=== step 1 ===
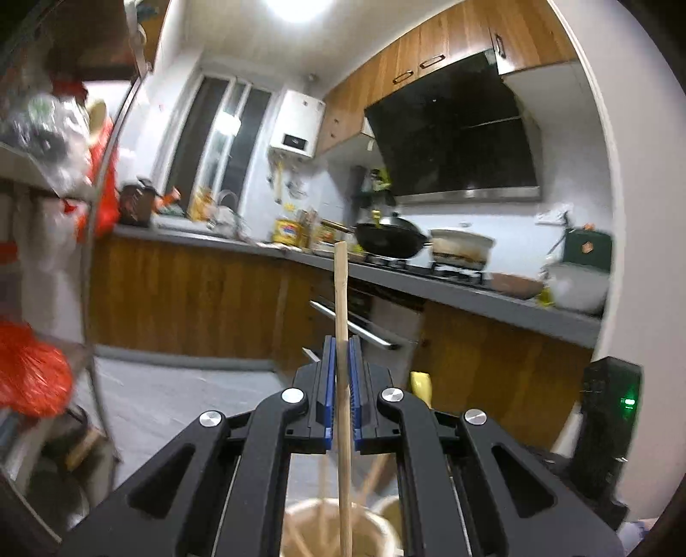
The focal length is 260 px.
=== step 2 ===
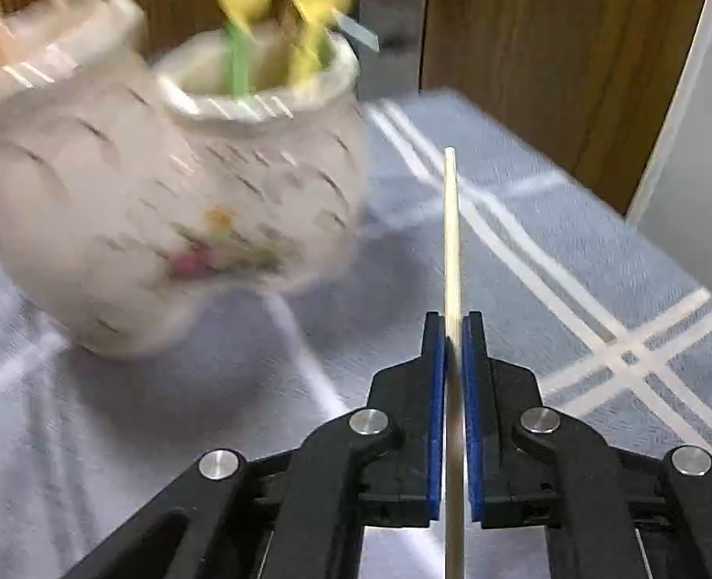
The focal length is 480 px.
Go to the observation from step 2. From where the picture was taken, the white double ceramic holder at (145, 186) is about 0.5 ft away.
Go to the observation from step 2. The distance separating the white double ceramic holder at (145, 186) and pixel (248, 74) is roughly 0.3 ft.
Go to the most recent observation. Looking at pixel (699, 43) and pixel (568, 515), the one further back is pixel (699, 43).
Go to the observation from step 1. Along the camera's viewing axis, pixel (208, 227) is 5.2 ft out.
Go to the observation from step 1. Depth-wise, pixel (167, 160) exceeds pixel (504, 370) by 3.9 ft.
